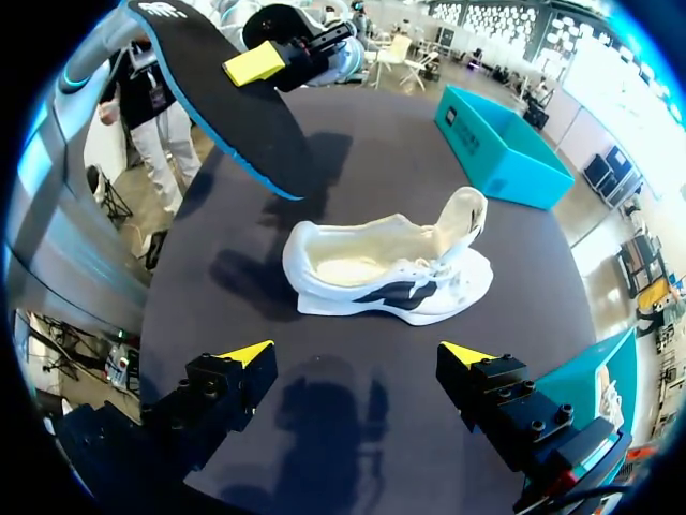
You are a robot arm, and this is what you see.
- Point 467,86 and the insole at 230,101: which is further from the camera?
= point 467,86
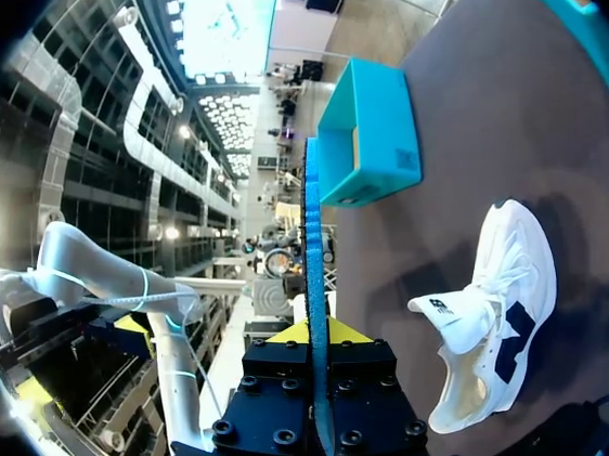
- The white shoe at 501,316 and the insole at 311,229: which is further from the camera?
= white shoe
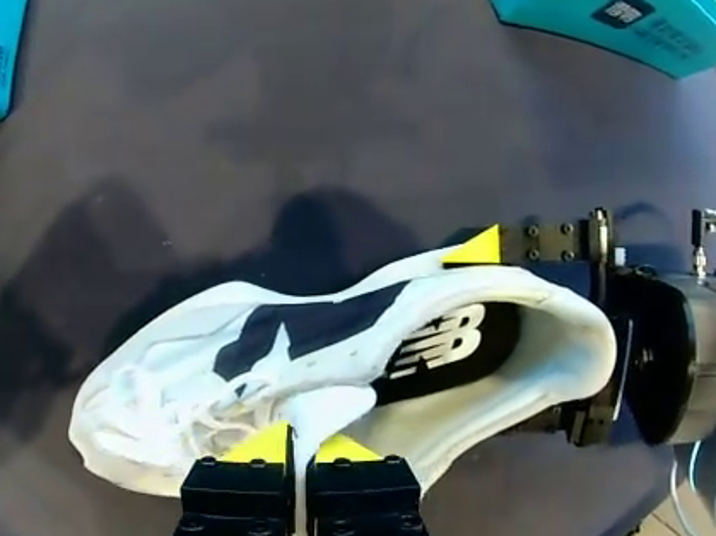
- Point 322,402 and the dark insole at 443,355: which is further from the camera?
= dark insole at 443,355
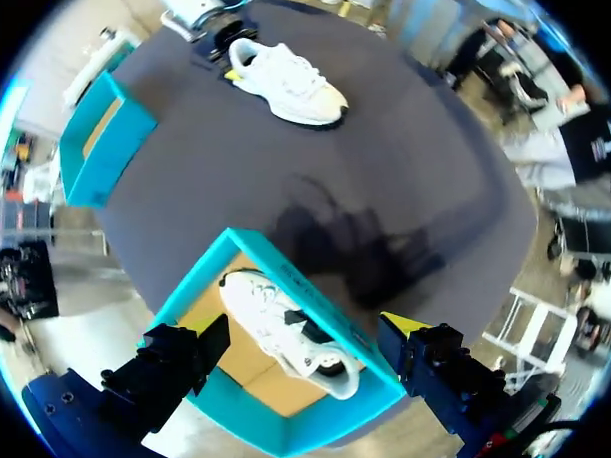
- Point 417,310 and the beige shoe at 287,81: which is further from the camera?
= point 417,310
